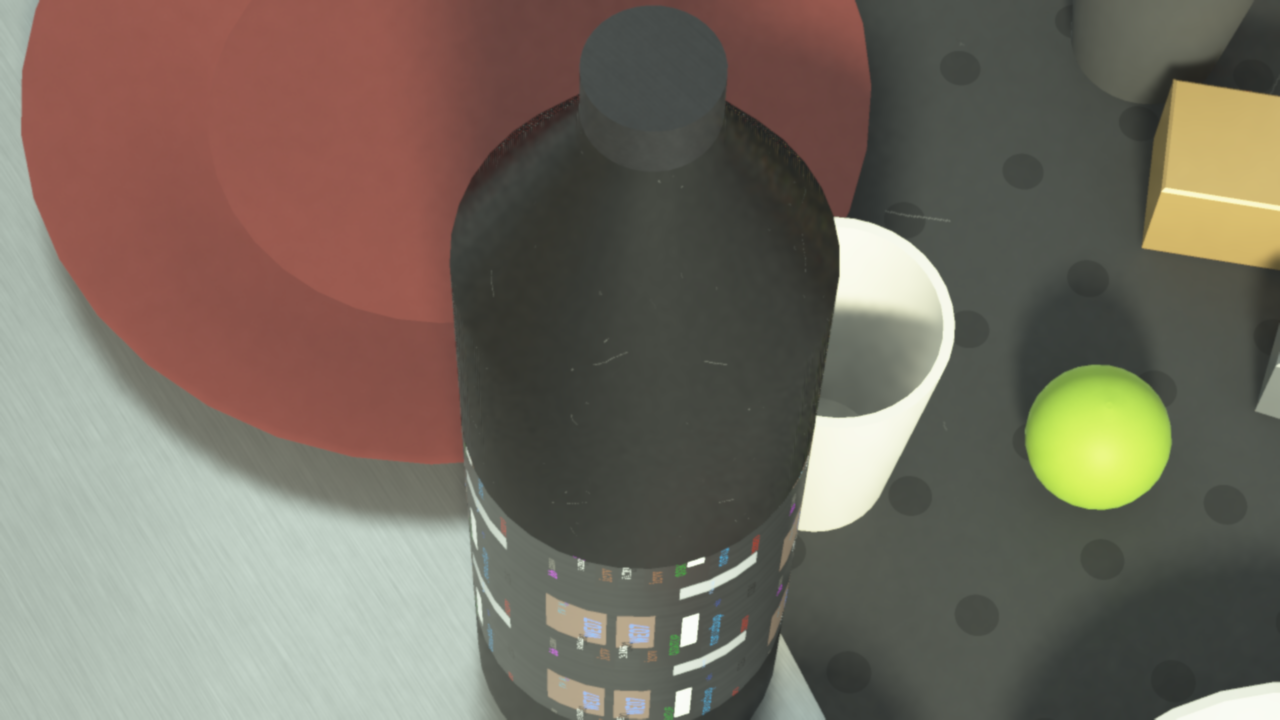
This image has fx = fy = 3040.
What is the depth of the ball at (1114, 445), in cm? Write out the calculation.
True size ≈ 4.2 cm
Opposite edges: (1033, 404), (1162, 469)
Size in the image = √((1162 − 1033)² + (469 − 404)²) = 144 px
Distance = focal length × true size ÷ size in the image = 3040 × 4.2 ÷ 144 = 88.7 cm
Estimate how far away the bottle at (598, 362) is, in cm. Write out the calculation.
True size ≈ 8.4 cm
Opposite edges: (457, 362), (825, 362)
Size in the image = 825 − 457 = 368 px
Distance = focal length × true size ÷ size in the image = 3040 × 8.4 ÷ 368 = 69.4 cm
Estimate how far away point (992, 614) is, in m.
0.896
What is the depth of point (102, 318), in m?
0.909
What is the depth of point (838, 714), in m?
0.881
